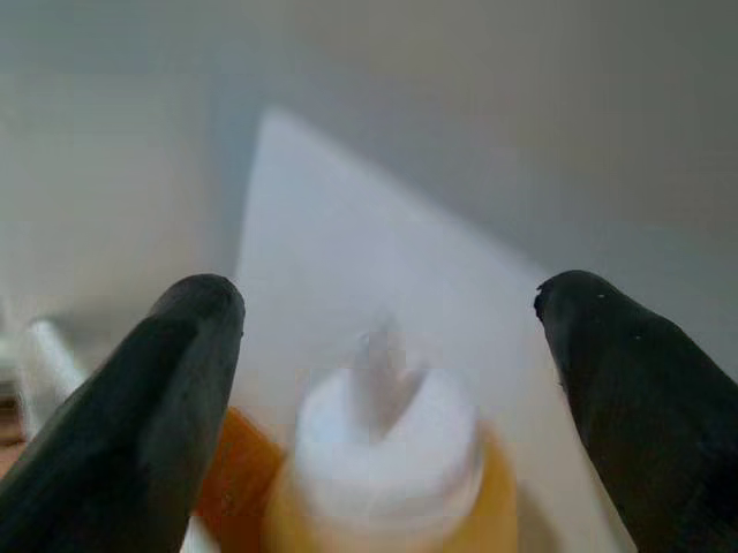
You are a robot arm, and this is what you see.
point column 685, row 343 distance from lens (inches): 3
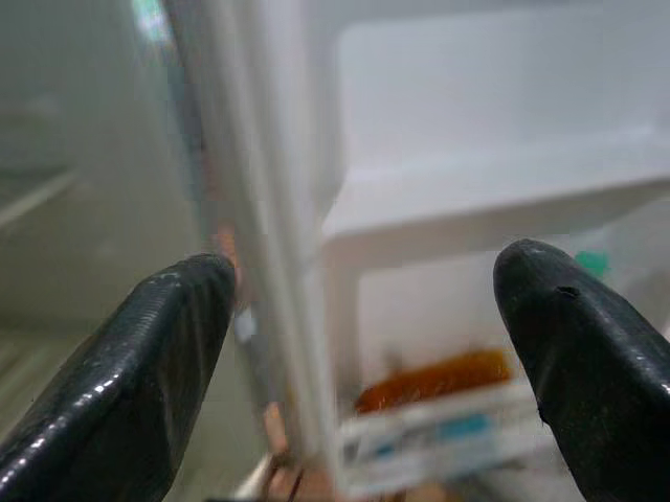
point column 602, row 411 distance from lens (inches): 3
